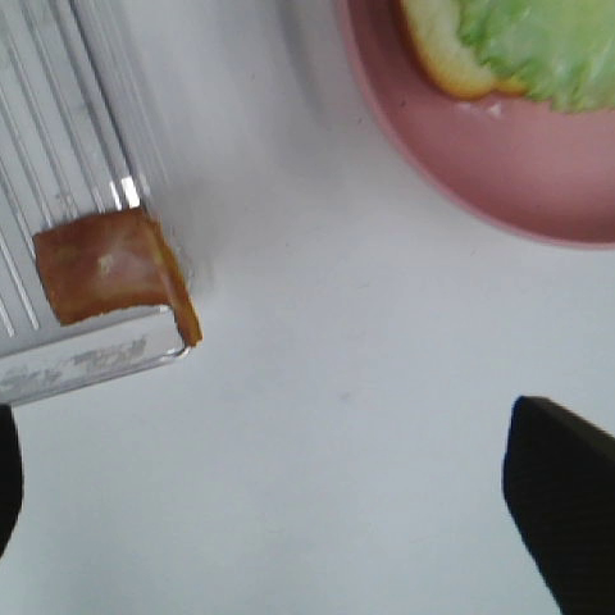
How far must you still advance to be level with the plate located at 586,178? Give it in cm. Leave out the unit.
16.0

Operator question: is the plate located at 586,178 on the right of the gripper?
yes

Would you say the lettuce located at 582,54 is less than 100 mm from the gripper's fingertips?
no

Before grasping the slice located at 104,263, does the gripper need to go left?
yes

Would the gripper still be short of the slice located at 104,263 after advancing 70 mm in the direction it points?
yes

